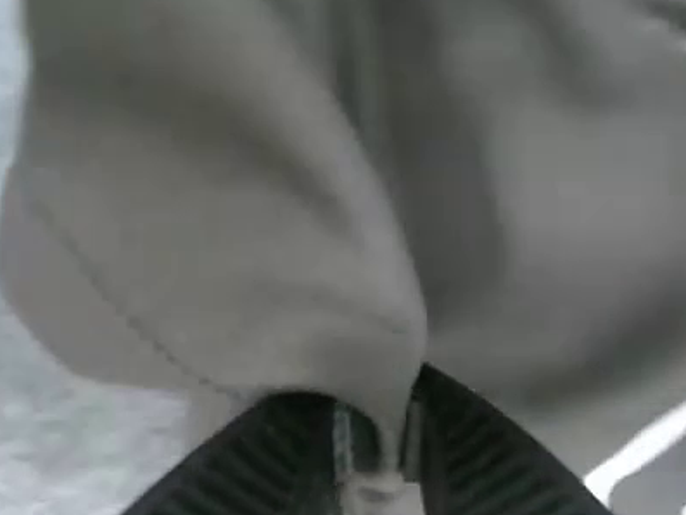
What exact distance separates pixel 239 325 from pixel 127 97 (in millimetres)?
40

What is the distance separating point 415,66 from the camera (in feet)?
0.373

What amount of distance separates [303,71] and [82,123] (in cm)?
3.6

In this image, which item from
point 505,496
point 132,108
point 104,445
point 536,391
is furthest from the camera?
point 104,445

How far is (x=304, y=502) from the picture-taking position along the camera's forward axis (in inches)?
3.98

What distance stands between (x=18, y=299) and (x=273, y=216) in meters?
0.057

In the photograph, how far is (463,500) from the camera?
0.328 ft

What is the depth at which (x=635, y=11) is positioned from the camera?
10.2cm

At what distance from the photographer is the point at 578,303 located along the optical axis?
0.424ft

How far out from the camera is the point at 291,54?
111 mm

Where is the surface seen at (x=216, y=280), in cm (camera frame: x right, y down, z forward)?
(-2.0, 0.4, 13.1)

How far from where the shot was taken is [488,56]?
110 mm

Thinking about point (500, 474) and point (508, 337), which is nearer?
point (500, 474)

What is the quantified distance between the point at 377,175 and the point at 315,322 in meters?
0.026

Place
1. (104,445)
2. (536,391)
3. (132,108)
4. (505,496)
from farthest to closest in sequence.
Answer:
(104,445) → (536,391) → (132,108) → (505,496)

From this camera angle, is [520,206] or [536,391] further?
[536,391]

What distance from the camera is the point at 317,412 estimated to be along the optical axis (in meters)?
0.119

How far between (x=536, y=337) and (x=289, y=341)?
0.043 metres

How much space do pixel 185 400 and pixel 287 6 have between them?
3.28 inches

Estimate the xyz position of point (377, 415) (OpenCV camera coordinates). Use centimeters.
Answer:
(0.6, 2.5, 12.5)

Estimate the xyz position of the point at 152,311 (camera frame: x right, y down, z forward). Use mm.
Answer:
(-32, 9, 137)

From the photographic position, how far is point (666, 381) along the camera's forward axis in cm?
13.4

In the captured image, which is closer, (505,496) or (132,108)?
(505,496)
